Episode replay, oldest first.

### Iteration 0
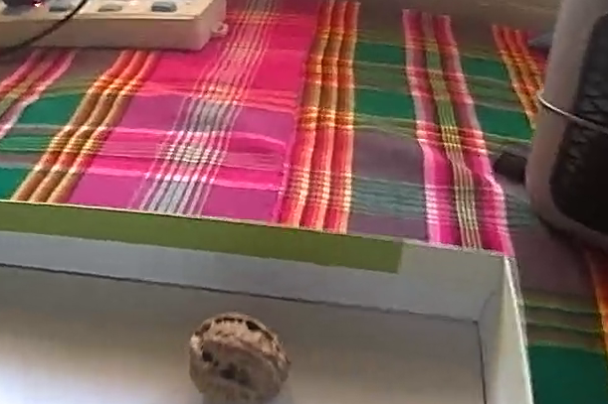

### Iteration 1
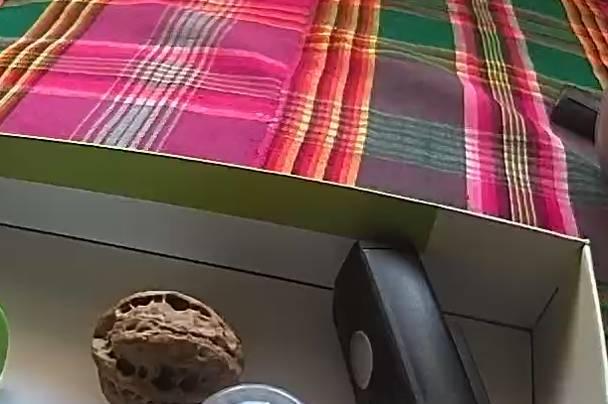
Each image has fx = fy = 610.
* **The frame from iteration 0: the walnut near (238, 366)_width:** 3.1 cm
